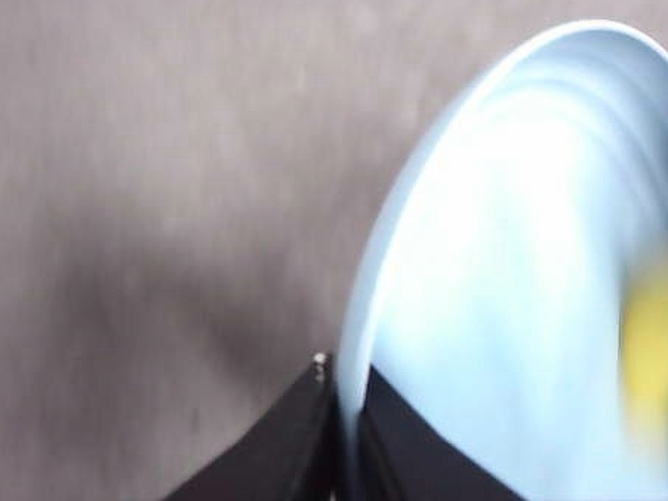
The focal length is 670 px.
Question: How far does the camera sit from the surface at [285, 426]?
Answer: 10.0 cm

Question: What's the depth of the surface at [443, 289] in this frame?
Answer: 16.3 cm

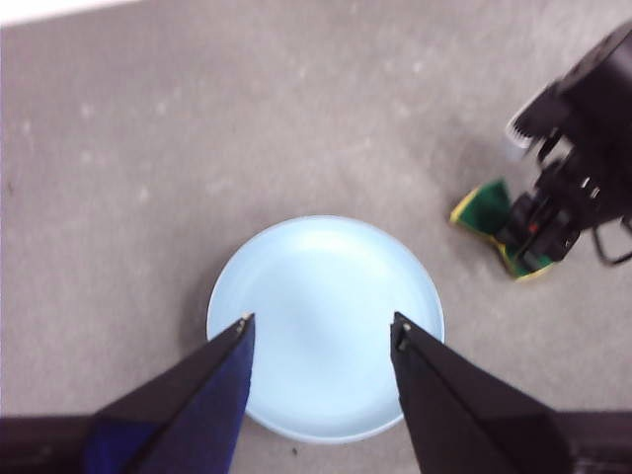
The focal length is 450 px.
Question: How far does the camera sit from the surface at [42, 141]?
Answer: 48.9 cm

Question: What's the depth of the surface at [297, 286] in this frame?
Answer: 41.8 cm

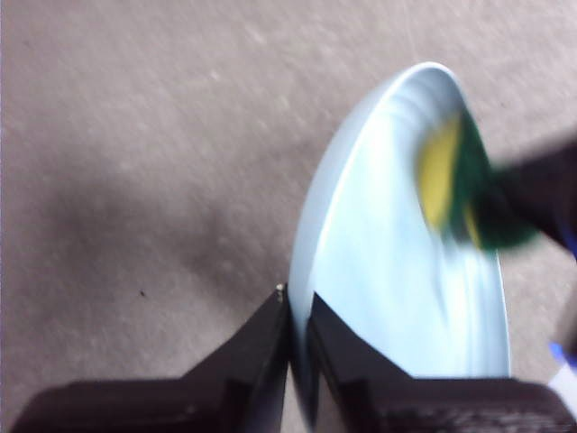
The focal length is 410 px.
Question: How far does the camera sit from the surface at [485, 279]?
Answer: 22.9 cm

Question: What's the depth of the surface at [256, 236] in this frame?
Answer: 33.8 cm

